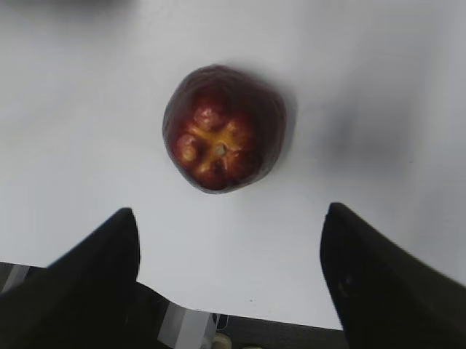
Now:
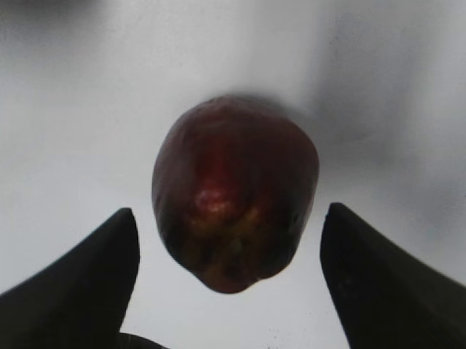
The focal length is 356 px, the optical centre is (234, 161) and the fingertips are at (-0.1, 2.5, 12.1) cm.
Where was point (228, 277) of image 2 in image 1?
[213, 173]
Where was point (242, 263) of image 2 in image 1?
[224, 164]
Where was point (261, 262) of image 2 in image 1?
[236, 164]
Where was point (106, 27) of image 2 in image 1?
[137, 13]
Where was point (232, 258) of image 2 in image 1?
[217, 159]
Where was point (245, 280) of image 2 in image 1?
[225, 176]
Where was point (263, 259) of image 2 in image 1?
[238, 163]
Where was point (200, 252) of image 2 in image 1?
[195, 152]
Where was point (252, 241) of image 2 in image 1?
[230, 147]
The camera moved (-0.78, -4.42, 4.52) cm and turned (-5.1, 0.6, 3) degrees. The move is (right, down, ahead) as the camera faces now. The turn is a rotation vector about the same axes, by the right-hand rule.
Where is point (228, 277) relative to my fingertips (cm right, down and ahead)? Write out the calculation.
In image 1: (213, 173)
Lens distortion: small
Without the rotation = (213, 173) rotated by (5.1, -0.6, -3) degrees = (209, 142)
Parallax in y = 142 - 277 = -135 px
Pixels from centre = 142 - 161 = -19 px
Depth = (focal length × move down - pixels from centre × move ahead) / parallax = (356 × (-4.42) - (-19) × 4.52) / (-135) = (-1573.52 - (-85.88)) / (-135) = -1487.64 / (-135) = 11.0 cm
Right of the camera = (x - centre x) × depth / focal length = (228 - 234) × 11.0 / 356 = -0.2 cm
Down from the camera = (y - centre y) × depth / focal length = (277 - 161) × 11.0 / 356 = 3.6 cm
From the fingertips = (right, down, depth) - fingertips = (-0.2, 3.6, 11.0) - (-0.1, 2.5, 12.1) = (-0.1, 1.1, -1.1) cm
Between the fingers? yes
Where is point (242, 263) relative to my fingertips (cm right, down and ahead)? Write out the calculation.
In image 1: (224, 164)
Lens distortion: small
Without the rotation = (224, 164) rotated by (5.1, -0.6, -3) degrees = (220, 133)
Parallax in y = 133 - 263 = -130 px
Pixels from centre = 133 - 161 = -28 px
Depth = (focal length × move down - pixels from centre × move ahead) / parallax = (356 × (-4.42) - (-28) × 4.52) / (-130) = (-1573.52 - (-126.56)) / (-130) = -1446.96 / (-130) = 11.1 cm
Right of the camera = (x - centre x) × depth / focal length = (242 - 234) × 11.1 / 356 = 0.2 cm
Down from the camera = (y - centre y) × depth / focal length = (263 - 161) × 11.1 / 356 = 3.2 cm
From the fingertips = (right, down, depth) - fingertips = (0.2, 3.2, 11.1) - (-0.1, 2.5, 12.1) = (0.3, 0.7, -1.0) cm
Between the fingers? yes
